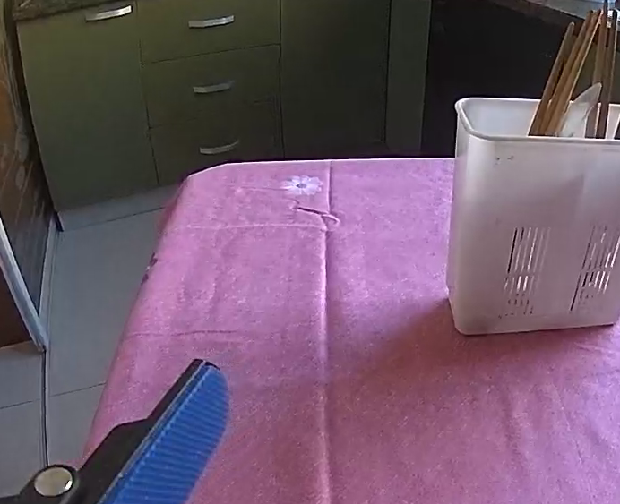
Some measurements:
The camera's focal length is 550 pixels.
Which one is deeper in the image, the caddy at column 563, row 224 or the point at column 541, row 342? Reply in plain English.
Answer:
Ranking the point at column 541, row 342 and the caddy at column 563, row 224 by depth, the farther comes out as the point at column 541, row 342.
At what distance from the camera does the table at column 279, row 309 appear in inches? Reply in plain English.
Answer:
Along the camera's viewing axis, the table at column 279, row 309 is 16.5 inches out.
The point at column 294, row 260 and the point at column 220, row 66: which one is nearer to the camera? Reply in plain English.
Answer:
Comparing the point at column 294, row 260 with the point at column 220, row 66, the nearer to the camera is the point at column 294, row 260.
